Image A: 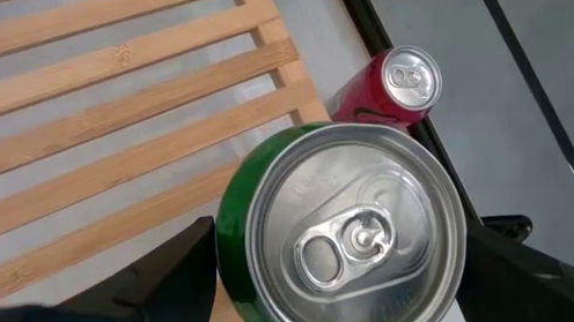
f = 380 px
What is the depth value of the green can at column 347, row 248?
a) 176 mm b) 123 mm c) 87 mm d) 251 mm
c
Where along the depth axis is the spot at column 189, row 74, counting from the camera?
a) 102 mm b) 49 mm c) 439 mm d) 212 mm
d
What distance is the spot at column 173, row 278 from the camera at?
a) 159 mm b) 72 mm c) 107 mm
b
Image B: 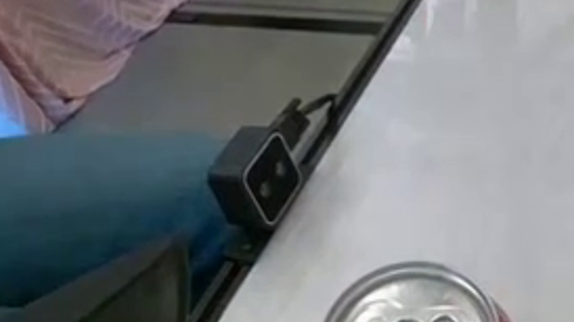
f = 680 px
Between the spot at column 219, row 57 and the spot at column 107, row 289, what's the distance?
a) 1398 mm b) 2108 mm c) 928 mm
b
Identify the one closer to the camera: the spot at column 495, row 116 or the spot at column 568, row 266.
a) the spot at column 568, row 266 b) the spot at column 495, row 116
a
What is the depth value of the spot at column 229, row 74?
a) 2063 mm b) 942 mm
a
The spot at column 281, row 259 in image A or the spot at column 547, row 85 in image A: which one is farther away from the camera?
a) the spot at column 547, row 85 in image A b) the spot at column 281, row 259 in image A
a
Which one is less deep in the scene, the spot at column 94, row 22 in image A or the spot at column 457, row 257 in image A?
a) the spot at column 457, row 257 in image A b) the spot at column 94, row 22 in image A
a
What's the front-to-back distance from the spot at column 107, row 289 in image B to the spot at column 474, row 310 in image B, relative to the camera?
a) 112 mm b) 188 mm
a
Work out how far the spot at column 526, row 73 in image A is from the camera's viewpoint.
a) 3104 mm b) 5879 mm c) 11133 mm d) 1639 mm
d
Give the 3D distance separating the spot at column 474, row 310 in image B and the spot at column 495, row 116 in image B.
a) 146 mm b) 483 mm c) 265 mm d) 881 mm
c
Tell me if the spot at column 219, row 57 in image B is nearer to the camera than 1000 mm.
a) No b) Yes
a
